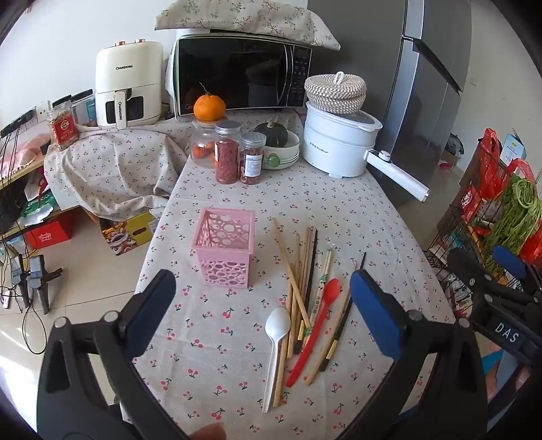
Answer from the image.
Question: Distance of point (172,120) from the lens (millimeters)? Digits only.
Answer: 581

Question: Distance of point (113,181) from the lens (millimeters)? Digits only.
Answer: 535

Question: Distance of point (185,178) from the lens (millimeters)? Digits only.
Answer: 507

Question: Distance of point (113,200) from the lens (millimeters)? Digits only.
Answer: 577

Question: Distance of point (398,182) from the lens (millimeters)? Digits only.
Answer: 456

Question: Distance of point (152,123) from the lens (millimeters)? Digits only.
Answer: 573

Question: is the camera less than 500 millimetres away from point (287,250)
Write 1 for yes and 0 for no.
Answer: 1

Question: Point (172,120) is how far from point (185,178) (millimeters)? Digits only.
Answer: 239

